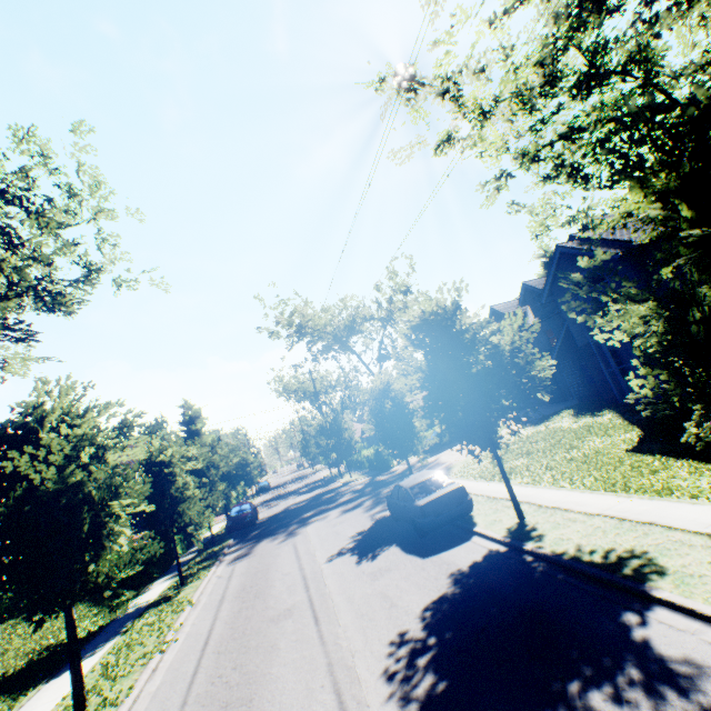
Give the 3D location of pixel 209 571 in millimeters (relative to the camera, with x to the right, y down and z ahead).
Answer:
(-6434, 9516, 15656)

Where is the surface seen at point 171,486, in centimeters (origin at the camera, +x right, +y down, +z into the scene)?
(-775, 550, 1498)

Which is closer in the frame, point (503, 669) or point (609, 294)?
point (609, 294)

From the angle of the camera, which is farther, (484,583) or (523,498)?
(523,498)

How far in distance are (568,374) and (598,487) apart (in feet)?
56.5

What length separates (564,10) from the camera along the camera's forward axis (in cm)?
750

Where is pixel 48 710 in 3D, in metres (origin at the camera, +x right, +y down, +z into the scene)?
(-6.89, 7.96, 7.98)

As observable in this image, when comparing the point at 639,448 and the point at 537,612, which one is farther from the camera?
the point at 639,448

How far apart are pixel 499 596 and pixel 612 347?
1939 cm

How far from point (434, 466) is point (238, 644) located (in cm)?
1794

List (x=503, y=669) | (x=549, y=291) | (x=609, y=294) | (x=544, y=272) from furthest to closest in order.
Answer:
(x=544, y=272) → (x=549, y=291) → (x=503, y=669) → (x=609, y=294)

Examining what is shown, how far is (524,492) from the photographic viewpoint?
12.2 m

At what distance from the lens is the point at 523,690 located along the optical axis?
179 inches

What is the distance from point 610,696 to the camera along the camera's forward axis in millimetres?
4086

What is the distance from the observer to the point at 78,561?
7.23 metres

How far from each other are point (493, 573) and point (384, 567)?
3399mm

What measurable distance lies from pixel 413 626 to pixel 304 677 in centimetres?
212

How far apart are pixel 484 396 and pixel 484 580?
4.69 metres

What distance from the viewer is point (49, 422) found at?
8531 millimetres

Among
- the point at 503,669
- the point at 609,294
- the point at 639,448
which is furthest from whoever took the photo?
the point at 639,448

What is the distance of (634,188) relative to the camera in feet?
15.5

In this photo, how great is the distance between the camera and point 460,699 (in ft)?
15.5

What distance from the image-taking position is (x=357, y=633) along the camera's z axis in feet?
23.3
